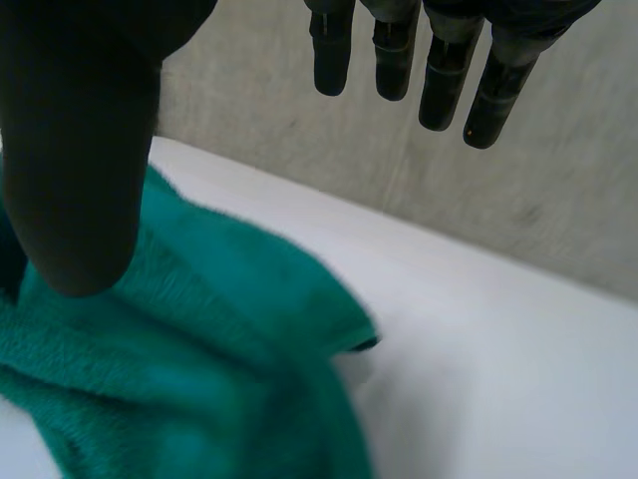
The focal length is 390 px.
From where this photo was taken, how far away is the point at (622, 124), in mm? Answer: 475 mm
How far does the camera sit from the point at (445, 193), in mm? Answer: 602 mm
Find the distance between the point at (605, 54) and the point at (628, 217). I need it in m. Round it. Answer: 0.20 m
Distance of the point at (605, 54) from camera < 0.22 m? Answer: No
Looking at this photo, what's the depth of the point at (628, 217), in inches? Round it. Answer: 19 in
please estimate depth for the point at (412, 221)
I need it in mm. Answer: 637 mm
